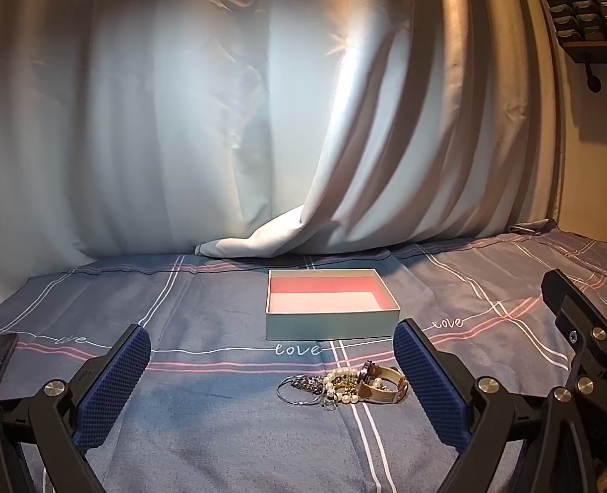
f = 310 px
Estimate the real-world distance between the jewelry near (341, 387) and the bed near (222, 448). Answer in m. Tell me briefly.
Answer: That's roughly 0.158 m.
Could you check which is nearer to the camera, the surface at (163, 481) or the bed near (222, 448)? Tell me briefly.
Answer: Should be the surface at (163, 481).
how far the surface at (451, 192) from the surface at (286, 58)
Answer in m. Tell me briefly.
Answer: It's about 0.499 m.
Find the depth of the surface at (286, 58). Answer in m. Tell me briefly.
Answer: I'd estimate 0.498 m.
